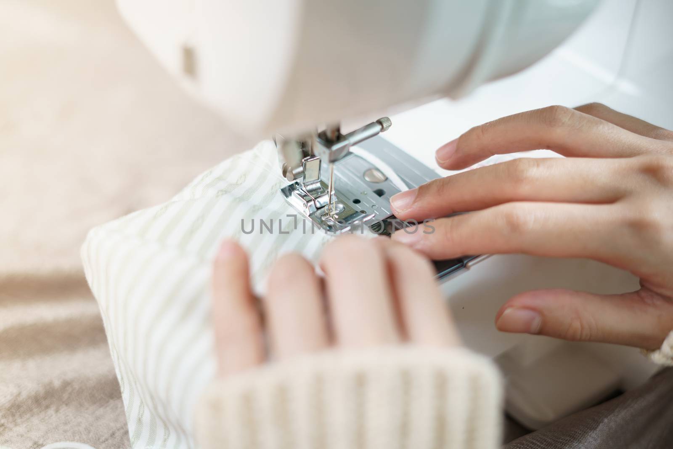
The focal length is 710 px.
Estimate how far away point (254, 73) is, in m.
0.180
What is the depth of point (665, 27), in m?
0.294
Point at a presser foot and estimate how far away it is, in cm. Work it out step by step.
Position in the image: (323, 209)
Edges: (281, 189), (367, 225)
Span in pixels = sqrt((367 - 281)^2 + (225 - 189)^2) = 93 px
True span: about 3.3 cm
Depth = focal length * true span / span in pixels = 710 * 3.3 / 93 = 25.2 cm
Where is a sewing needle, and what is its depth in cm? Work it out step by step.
Position in the image: (330, 190)
Edges: (329, 216), (332, 163)
Span in pixels = sqrt((332 - 329)^2 + (216 - 163)^2) = 53 px
True span: about 1.9 cm
Depth = focal length * true span / span in pixels = 710 * 1.9 / 53 = 25.5 cm
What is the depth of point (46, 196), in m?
0.346
